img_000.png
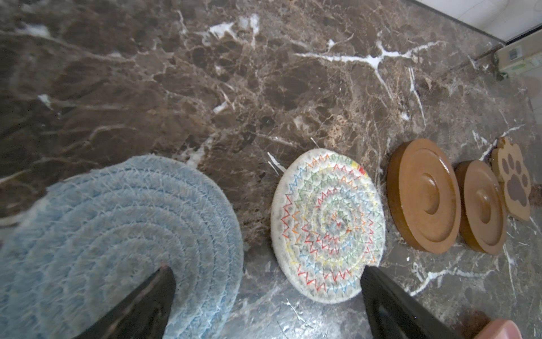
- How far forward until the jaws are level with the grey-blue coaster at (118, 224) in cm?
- 1.3 cm
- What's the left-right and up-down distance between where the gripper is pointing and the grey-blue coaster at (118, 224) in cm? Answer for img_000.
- 7.5 cm left and 2.2 cm up
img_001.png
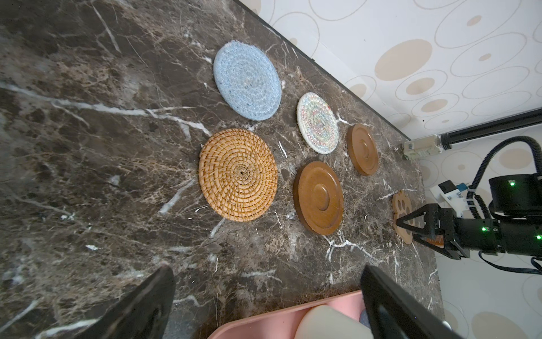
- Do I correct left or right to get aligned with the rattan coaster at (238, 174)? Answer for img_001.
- left
